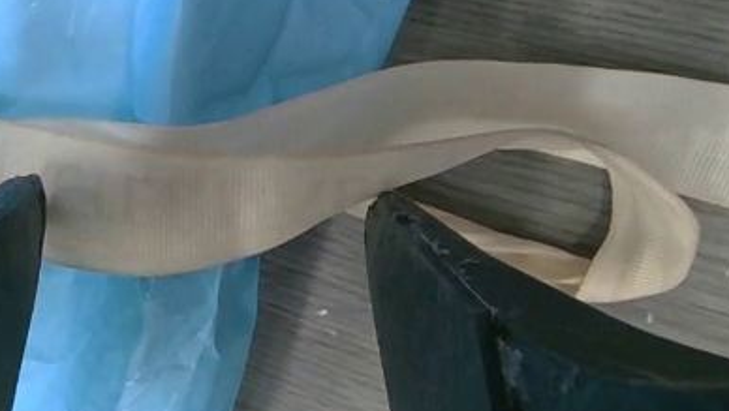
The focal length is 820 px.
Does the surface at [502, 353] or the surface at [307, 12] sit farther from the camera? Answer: the surface at [307, 12]
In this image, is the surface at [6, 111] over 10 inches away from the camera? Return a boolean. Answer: false
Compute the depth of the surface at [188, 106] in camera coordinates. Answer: 5.5 inches
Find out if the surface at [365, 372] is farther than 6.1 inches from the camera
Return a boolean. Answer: true
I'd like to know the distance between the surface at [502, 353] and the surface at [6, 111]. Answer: 5.0 inches
